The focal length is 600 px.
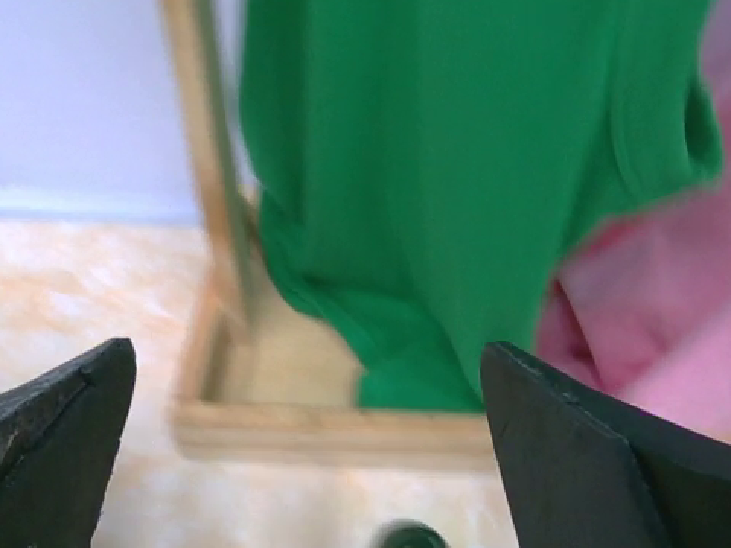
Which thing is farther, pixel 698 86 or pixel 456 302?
pixel 456 302

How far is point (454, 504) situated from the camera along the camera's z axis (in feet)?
1.287

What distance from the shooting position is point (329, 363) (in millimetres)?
457

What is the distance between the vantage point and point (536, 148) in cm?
23.1

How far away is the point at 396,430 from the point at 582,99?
0.760ft

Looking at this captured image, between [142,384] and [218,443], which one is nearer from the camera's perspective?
[218,443]

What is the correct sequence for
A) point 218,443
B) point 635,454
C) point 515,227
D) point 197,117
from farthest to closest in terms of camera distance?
point 218,443, point 197,117, point 515,227, point 635,454

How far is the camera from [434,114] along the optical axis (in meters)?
0.274

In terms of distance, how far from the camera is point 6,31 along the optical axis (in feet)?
1.538

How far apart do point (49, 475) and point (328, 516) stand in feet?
1.007

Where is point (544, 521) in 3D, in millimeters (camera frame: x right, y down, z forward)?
(33, 46, 114)

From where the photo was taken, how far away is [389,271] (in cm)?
43.6

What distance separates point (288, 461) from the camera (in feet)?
1.311

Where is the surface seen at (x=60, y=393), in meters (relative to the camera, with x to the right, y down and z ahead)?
(-0.056, 0.022, 0.106)

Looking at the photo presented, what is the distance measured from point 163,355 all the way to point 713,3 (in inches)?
16.08

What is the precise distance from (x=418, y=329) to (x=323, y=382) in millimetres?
81

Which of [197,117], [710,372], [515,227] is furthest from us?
[197,117]

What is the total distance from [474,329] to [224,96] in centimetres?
19.2

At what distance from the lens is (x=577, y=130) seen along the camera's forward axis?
216 mm

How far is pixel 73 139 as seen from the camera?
0.540m

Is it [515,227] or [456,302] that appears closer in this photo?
[515,227]

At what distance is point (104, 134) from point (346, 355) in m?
0.307

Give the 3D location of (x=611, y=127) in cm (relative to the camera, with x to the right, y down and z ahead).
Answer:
(8.6, -5.2, 21.6)
